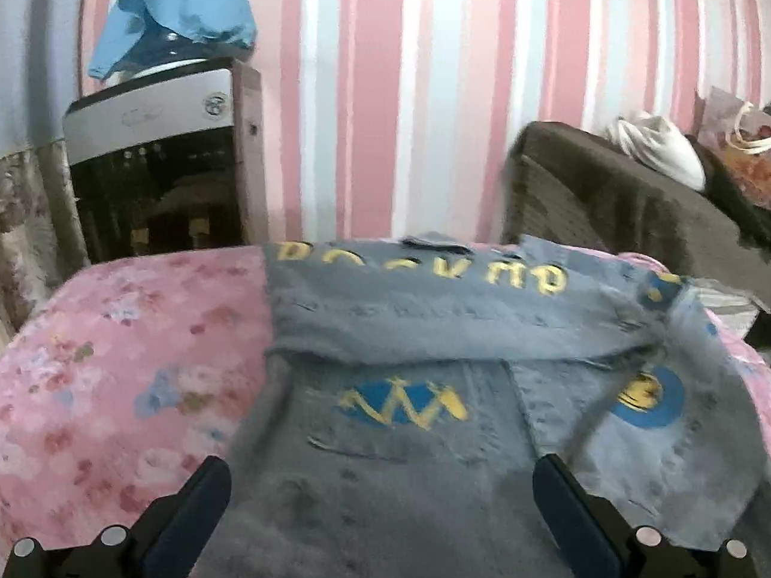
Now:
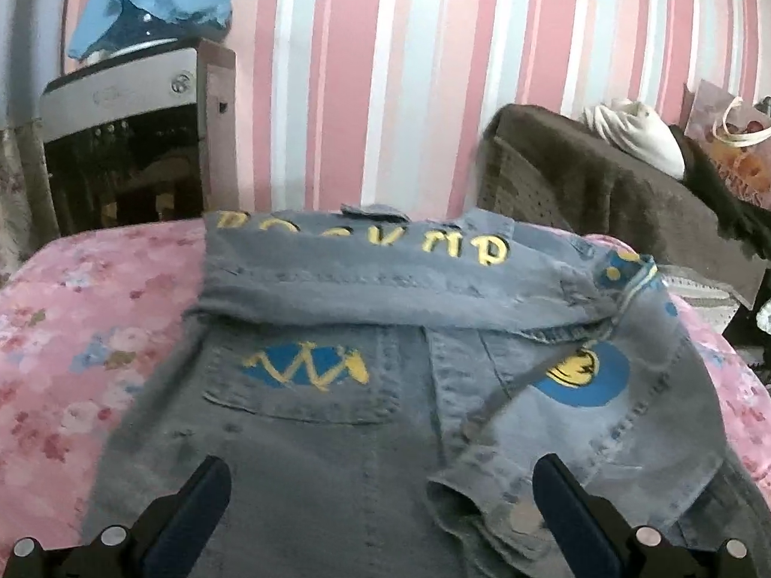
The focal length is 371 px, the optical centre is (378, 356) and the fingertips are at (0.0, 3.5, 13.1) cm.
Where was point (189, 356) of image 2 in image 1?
[281, 398]
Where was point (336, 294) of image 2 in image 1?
[417, 329]
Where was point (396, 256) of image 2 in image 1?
[466, 288]
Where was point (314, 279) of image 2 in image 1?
[391, 314]
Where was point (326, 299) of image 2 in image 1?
[408, 335]
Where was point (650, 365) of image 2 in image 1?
[700, 385]
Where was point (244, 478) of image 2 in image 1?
[370, 523]
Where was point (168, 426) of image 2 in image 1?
[273, 475]
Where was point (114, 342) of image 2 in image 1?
[184, 382]
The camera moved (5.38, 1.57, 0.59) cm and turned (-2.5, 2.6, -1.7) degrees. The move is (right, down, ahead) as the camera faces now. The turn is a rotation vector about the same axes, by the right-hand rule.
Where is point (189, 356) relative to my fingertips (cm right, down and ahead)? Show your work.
In image 1: (281, 398)
Lens distortion: too large to triangulate
Depth ~ 23.3 cm
Right of the camera ~ -13.1 cm
Down from the camera ~ 0.0 cm
Offset = (right, down, depth) - fingertips = (-13.1, 0.0, 23.3) - (0.0, 3.5, 13.1) = (-13.1, -3.5, 10.2) cm
Would closing now pinch that exact spot? no
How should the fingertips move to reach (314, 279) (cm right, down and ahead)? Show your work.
In image 1: (391, 314)
Lens distortion: small
Without the rotation = (391, 314) rotated by (2.5, -2.6, 1.7) degrees = (376, 298)
Parallax in x = 376 - 314 = 62 px
Pixels from centre = 376 - 378 = -2 px
Depth = (focal length * move right - pixels from centre * move ahead) / parallax = (371 * 5.38 - (-2) * 0.59) / 62 = (1995.98 - (-1.18)) / 62 = 1997.16 / 62 = 32.2 cm
Right of the camera ~ -5.7 cm
Down from the camera ~ -6.9 cm
Offset = (right, down, depth) - fingertips = (-5.7, -6.9, 32.2) - (0.0, 3.5, 13.1) = (-5.7, -10.4, 19.1) cm
Would closing now pinch that exact spot? no
